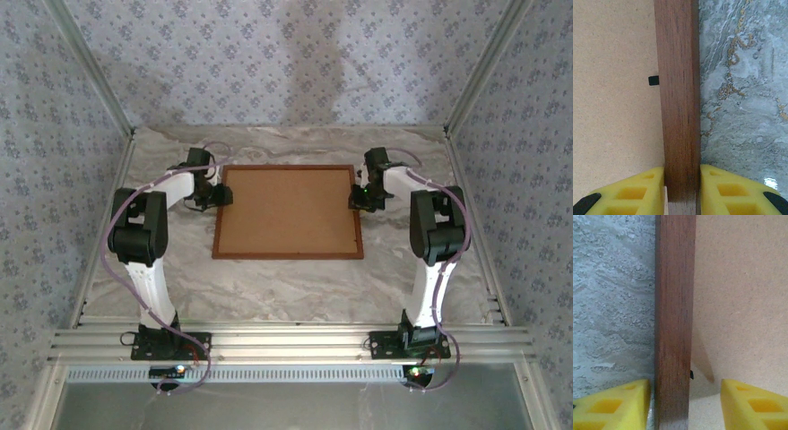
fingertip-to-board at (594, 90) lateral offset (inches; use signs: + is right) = -2
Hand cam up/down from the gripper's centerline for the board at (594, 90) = up
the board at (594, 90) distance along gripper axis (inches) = 1
